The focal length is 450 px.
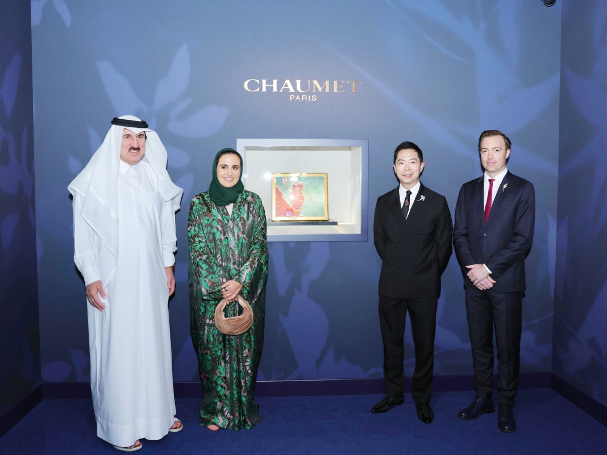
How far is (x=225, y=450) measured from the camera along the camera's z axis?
8.80 ft

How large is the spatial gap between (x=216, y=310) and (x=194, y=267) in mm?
333

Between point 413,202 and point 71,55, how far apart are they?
2691mm

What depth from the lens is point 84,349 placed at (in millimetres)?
3380

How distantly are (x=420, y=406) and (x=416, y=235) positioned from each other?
121cm

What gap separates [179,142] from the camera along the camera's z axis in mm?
3320

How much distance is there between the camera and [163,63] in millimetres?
3290

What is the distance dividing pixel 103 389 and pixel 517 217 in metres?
2.82

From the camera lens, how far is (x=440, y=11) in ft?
11.1

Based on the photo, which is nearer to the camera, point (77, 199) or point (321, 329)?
point (77, 199)

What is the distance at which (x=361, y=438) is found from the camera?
2.83 m

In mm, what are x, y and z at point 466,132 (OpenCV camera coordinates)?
(1268, -736, 3463)

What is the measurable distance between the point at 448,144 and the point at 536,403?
6.69 ft

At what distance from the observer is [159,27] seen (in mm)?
3280

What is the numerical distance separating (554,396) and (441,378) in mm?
843

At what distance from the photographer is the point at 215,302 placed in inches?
114

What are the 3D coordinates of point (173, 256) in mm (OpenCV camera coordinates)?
(-883, 196, 3010)

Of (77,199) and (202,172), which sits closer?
(77,199)

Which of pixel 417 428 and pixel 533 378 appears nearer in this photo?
pixel 417 428

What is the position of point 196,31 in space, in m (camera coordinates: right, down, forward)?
(-0.79, -1.46, 3.30)

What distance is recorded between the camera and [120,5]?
3259 millimetres
